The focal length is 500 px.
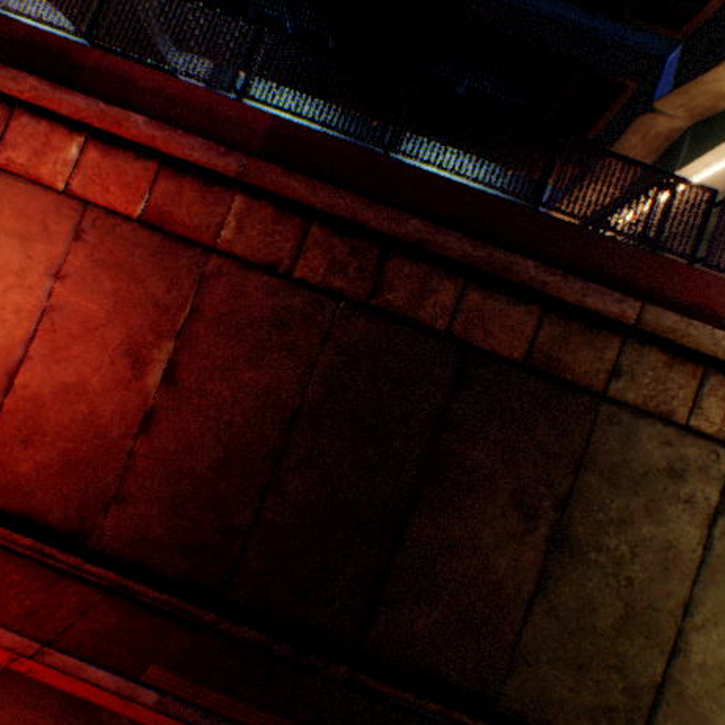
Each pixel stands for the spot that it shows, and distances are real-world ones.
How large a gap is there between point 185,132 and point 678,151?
14.2m

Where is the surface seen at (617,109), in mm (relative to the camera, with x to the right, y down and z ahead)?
(8820, -8799, 16637)

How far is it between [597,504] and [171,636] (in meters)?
5.96

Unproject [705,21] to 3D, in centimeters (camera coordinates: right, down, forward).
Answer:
(907, -904, 1252)

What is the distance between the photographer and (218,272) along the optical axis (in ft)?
24.0

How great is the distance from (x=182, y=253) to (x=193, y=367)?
5.58 ft

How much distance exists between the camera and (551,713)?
287 inches

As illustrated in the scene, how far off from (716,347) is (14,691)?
9.14 metres

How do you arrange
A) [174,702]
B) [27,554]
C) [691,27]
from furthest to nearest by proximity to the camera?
[691,27]
[27,554]
[174,702]

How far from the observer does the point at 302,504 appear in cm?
732

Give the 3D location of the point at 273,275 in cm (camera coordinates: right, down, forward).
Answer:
(-130, -131, 731)

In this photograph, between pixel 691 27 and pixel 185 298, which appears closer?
pixel 185 298

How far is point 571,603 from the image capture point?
23.9ft

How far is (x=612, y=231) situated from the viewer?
7.42m

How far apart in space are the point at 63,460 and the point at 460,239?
6.53 meters

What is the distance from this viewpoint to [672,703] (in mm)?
7255

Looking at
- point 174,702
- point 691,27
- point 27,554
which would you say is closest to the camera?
point 174,702

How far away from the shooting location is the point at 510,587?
23.9 feet

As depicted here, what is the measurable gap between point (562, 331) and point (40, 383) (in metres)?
7.62

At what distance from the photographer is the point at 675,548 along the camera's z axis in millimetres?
7250

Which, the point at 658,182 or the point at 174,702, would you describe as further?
the point at 658,182

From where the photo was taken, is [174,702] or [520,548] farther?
[520,548]

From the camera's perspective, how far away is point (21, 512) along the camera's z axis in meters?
7.40
